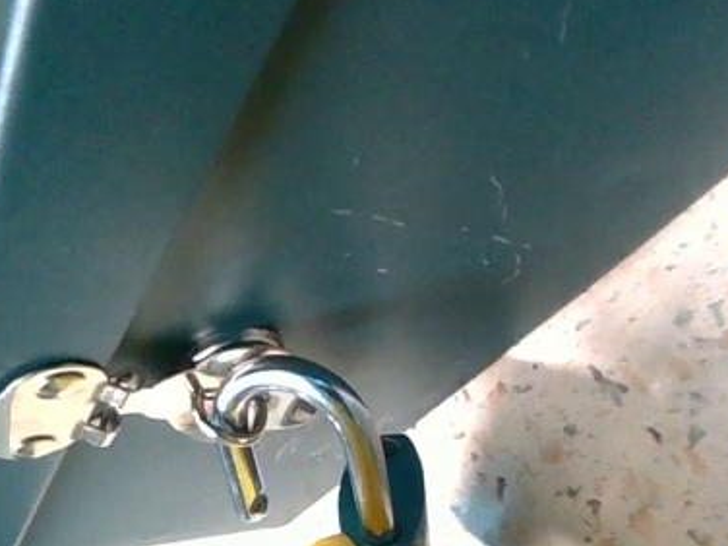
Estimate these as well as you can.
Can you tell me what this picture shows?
It shows an open padlock hanging from a shiny metal hasp on a dark, scratched metal surface, with a pale speckled surface beside it.

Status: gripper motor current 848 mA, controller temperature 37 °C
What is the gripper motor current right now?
848 mA

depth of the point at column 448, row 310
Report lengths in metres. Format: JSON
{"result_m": 0.097}

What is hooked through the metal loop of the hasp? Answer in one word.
Padlock

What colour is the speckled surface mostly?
Off-white or cream

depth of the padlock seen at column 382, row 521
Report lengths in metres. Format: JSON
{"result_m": 0.092}

